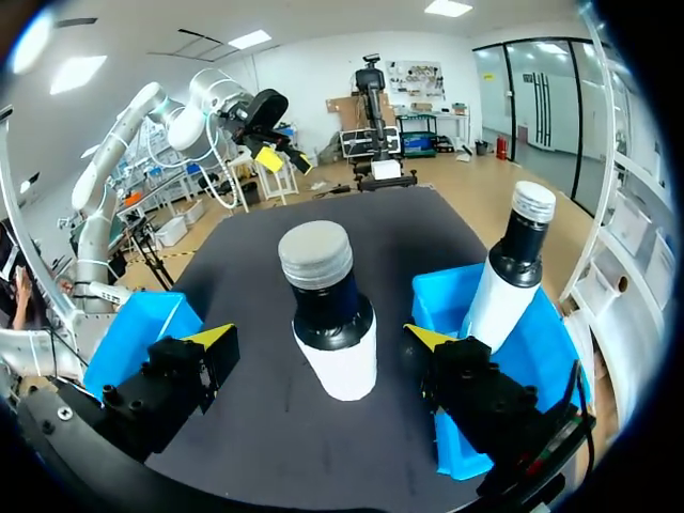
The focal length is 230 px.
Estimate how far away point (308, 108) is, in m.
3.457
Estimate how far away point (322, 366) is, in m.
0.160
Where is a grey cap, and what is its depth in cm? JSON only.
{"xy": [314, 251], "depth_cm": 11.5}
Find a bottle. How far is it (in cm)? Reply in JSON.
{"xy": [333, 323], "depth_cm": 13.7}
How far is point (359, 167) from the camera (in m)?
2.742
